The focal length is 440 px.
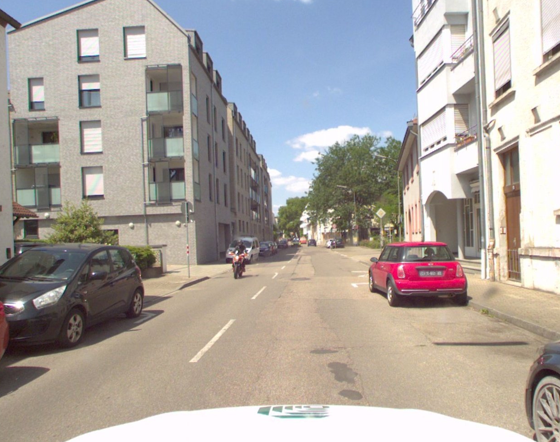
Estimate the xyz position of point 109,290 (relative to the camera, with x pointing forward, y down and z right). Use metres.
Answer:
(8.32, 1.30, -3.19)

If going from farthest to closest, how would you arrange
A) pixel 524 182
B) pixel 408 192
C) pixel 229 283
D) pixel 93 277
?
pixel 408 192 → pixel 229 283 → pixel 524 182 → pixel 93 277

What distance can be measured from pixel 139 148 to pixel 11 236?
710 inches

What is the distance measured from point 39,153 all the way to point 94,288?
79.2 ft

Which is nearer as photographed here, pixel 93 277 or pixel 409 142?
pixel 93 277

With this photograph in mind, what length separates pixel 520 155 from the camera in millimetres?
10884

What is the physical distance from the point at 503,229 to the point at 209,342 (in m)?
9.27

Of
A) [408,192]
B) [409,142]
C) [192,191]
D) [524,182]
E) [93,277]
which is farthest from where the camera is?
[408,192]

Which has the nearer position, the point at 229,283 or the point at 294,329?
the point at 294,329

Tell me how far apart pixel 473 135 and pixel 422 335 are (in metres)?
9.38

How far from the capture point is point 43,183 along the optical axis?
30539 millimetres

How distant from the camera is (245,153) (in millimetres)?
53510

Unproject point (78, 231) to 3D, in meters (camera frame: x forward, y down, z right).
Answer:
(19.79, 0.48, -8.96)

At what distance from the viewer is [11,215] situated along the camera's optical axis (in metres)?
10.9

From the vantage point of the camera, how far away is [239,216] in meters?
46.9

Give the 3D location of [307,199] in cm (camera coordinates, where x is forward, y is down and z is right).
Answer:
(7006, -331, 447)

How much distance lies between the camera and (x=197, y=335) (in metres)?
7.32

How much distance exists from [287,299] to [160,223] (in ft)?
61.4

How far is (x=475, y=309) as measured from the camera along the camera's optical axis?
351 inches

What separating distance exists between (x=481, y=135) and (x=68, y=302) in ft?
39.3

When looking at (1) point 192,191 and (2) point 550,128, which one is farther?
(1) point 192,191

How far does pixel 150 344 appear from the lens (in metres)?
7.00

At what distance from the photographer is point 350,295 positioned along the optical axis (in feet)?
38.4
